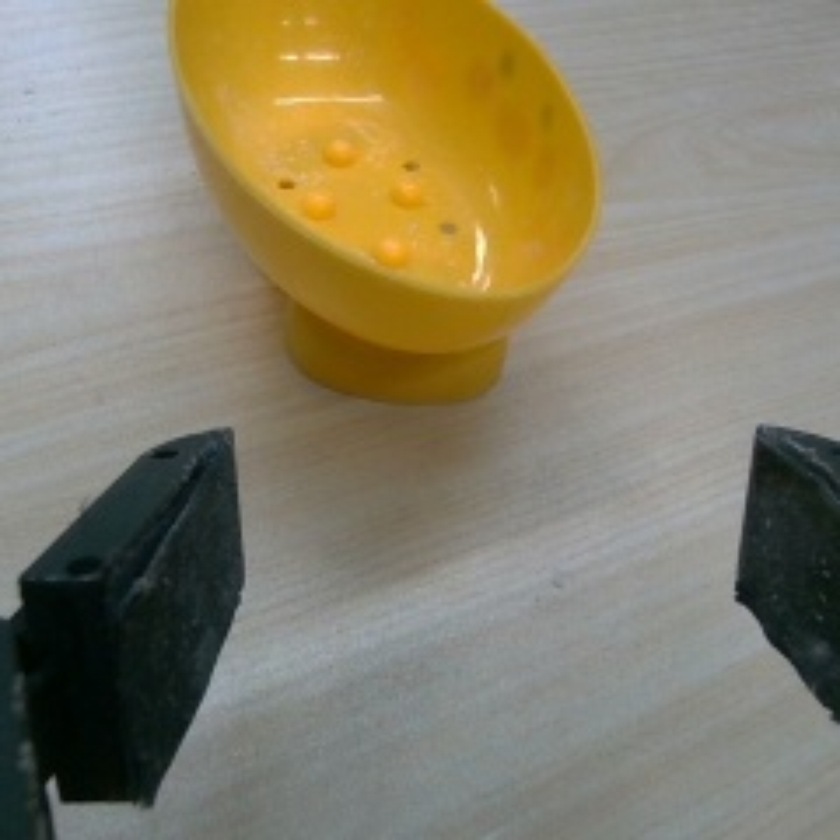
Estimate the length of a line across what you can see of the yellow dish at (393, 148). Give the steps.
Real size ≈ 6.9 cm
Edges: (218, 201), (596, 201)
Size in the image = 596 − 218 = 378 px
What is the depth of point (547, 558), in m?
0.157
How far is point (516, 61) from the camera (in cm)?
17.0
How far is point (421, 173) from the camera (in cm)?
18.3
